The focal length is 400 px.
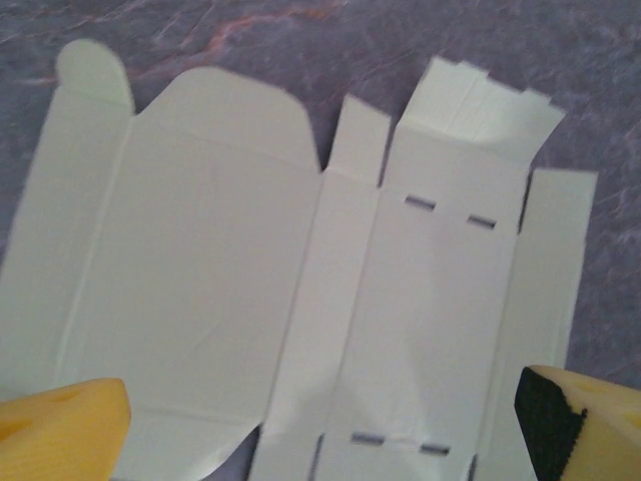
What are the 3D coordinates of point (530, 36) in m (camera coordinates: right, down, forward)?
(0.149, -0.142, 0.270)

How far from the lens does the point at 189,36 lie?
21.3cm

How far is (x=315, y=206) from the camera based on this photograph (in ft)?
0.746

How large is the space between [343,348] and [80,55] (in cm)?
21.0

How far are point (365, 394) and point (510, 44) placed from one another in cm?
24.9

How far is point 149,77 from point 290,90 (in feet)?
0.250

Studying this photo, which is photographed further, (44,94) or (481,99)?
(481,99)

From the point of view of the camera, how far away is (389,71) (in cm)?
24.2

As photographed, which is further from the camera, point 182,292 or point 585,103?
point 585,103

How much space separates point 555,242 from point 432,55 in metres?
0.150

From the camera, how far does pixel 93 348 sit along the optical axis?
0.196 m

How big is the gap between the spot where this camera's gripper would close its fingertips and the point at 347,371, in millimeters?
142

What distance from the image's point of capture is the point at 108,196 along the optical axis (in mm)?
200

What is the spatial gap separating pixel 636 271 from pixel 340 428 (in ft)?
0.803

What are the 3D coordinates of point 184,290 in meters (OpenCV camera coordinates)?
(-0.069, 0.026, 0.208)

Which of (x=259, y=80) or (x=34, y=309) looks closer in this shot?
(x=34, y=309)

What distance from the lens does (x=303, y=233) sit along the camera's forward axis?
0.739 ft

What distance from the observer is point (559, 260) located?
268 millimetres

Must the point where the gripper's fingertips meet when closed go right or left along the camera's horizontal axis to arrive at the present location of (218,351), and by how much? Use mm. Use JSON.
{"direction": "left", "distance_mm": 53}

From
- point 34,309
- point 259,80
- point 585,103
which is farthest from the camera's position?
point 585,103

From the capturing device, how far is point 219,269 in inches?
8.38

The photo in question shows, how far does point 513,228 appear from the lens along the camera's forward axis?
261mm

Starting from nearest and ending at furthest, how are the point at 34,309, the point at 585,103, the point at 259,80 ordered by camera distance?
the point at 34,309, the point at 259,80, the point at 585,103

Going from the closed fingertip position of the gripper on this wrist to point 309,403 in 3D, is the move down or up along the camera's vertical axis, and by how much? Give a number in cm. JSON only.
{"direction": "down", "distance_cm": 5.7}

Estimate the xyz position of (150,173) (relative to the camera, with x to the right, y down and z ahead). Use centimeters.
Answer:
(-8.6, -3.5, 20.6)

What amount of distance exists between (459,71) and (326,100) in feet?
0.256

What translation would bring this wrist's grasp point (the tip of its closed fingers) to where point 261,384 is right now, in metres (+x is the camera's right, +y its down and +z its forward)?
(-0.031, 0.044, 0.122)
